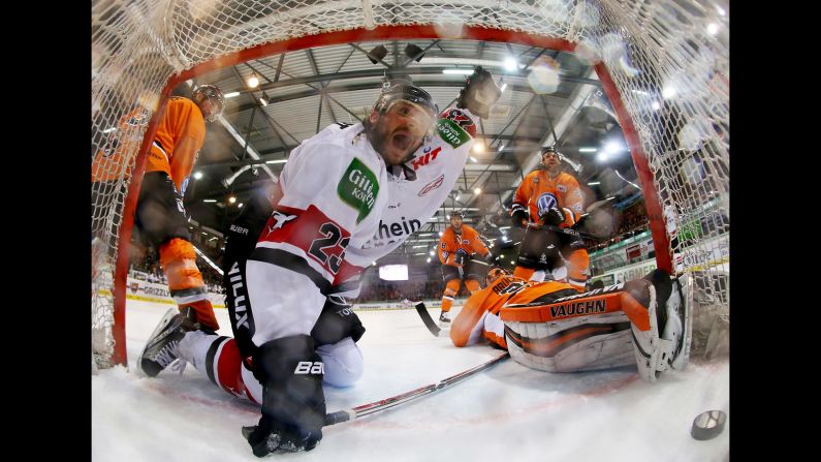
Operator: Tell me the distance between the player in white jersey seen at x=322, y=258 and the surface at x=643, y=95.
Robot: As the crow flies, the player in white jersey seen at x=322, y=258 to the surface at x=643, y=95 is 1.53m.
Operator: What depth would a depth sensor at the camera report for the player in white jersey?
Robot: Looking through the camera, the player in white jersey is about 1.31m away.
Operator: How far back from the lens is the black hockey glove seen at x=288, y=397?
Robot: The camera depth at the black hockey glove seen at x=288, y=397 is 1.24m.
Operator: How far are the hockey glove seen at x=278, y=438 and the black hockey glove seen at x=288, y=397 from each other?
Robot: Measured in 3D, the distance from the hockey glove seen at x=278, y=438 to the black hockey glove seen at x=288, y=397 is 0.11m.
